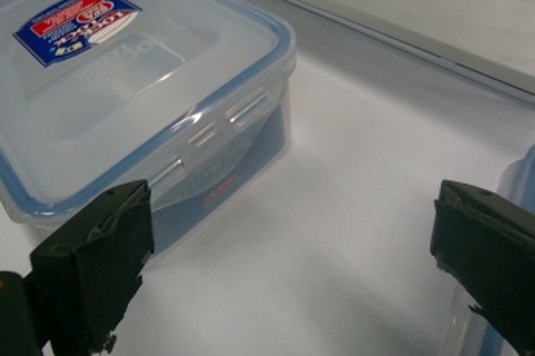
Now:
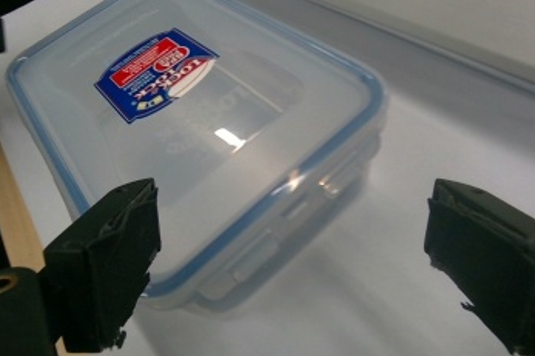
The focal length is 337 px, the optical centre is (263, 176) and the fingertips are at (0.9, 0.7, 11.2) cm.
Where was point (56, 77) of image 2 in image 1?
out of view
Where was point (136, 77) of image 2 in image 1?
[57, 28]
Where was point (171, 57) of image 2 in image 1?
[95, 10]
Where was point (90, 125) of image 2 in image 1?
[4, 69]
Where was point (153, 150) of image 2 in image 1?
[67, 89]
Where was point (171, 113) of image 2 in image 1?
[89, 57]
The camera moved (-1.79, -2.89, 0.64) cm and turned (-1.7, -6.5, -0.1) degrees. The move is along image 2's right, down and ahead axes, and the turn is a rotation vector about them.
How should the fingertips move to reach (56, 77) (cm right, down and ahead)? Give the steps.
Same point in image 1: out of view, so can't triangulate
Depth ≈ 17.5 cm
Right of the camera ≈ -10.9 cm
Down from the camera ≈ -5.2 cm
From the fingertips = (right, down, depth) - fingertips = (-10.9, -5.2, 17.5) - (0.9, 0.7, 11.2) = (-11.8, -5.9, 6.3) cm
Is that point where the fingertips would close? no
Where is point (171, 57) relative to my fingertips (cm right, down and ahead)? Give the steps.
Same point in image 1: (95, 10)
Lens distortion: small
Corrected for the turn = (95, 10) rotated by (1.7, 6.5, 0.1) degrees = (139, 6)
Parallax in y = 6 - 57 = -51 px
Pixels from centre = 6 - 176 = -170 px
Depth = (focal length * move down - pixels from centre * move ahead) / parallax = (337 * (-2.89) - (-170) * 0.64) / (-51) = (-973.93 - (-108.8)) / (-51) = -865.13 / (-51) = 17.0 cm
Right of the camera = (x - centre x) * depth / focal length = (171 - 263) * 17.0 / 337 = -4.6 cm
Down from the camera = (y - centre y) * depth / focal length = (57 - 176) * 17.0 / 337 = -6.0 cm
From the fingertips = (right, down, depth) - fingertips = (-4.6, -6.0, 17.0) - (0.9, 0.7, 11.2) = (-5.5, -6.7, 5.8) cm
Is that point where the fingertips would close? no
